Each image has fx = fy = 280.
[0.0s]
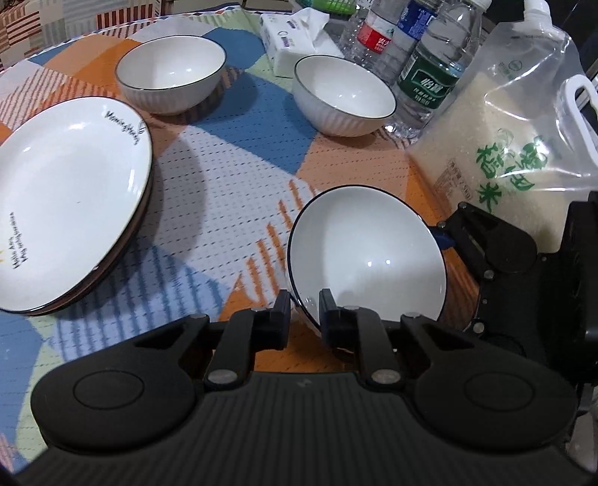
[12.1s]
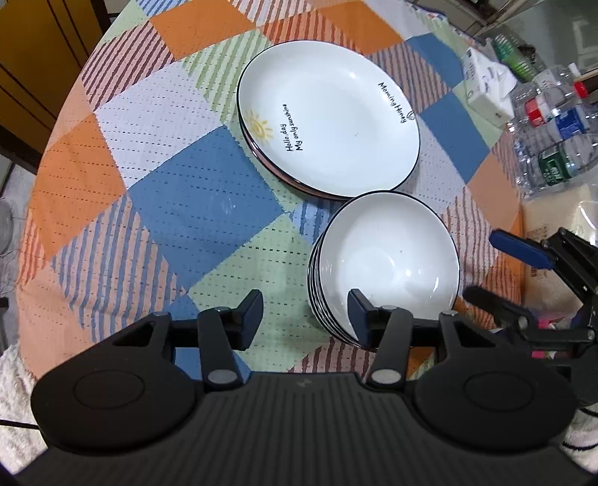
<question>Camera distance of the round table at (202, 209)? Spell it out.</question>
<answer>twenty-six centimetres</answer>
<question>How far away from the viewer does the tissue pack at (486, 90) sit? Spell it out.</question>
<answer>thirty-six centimetres</answer>
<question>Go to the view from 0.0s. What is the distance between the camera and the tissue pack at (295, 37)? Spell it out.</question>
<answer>thirty-one centimetres</answer>
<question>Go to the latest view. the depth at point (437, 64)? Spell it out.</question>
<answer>forty-one centimetres</answer>
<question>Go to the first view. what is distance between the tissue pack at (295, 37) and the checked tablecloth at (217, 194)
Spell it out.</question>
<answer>twenty-five centimetres</answer>
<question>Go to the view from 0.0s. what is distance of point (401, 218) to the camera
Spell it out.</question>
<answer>twenty centimetres</answer>
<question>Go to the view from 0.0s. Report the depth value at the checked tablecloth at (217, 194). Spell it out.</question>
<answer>twenty-four centimetres</answer>
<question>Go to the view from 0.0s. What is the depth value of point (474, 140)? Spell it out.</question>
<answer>twenty-two centimetres</answer>
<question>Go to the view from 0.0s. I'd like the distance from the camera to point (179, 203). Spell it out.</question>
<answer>twenty-two centimetres</answer>
